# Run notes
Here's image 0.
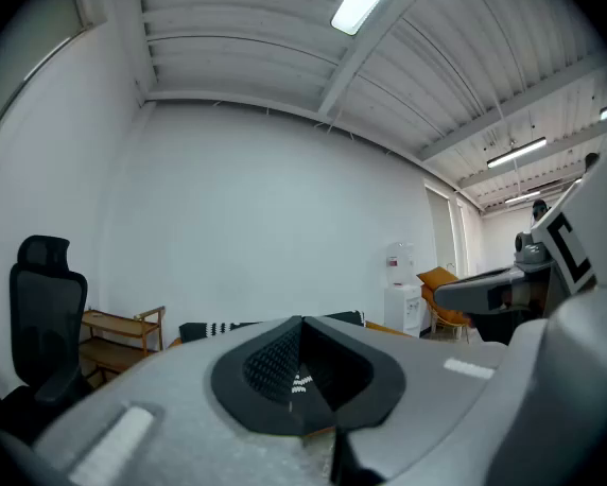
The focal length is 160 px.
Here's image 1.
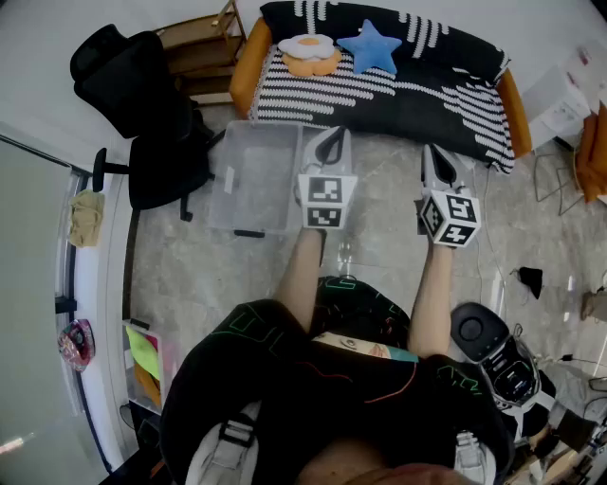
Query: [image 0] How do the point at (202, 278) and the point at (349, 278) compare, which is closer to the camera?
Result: point at (202, 278)
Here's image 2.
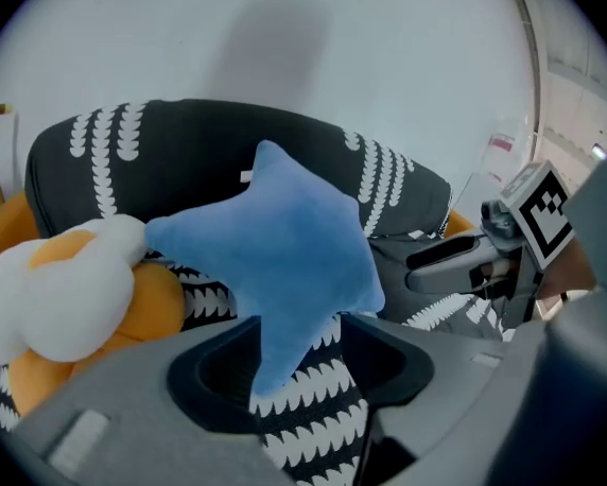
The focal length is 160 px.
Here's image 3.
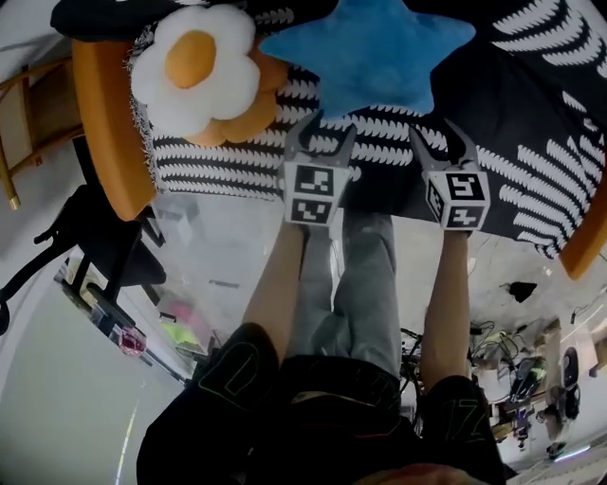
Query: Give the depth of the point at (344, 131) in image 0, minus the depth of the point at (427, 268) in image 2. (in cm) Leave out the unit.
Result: 163
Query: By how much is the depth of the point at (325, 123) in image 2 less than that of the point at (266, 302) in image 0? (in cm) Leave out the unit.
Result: 85
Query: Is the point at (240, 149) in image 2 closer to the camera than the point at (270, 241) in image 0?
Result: yes
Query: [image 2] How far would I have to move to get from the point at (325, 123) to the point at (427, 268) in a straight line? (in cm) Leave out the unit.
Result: 34
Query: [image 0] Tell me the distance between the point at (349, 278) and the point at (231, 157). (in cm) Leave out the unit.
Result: 152
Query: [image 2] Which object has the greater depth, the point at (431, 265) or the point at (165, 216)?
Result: point at (165, 216)
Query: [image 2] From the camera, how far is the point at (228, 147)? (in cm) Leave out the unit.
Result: 24
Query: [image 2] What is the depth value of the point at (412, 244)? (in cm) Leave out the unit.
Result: 51
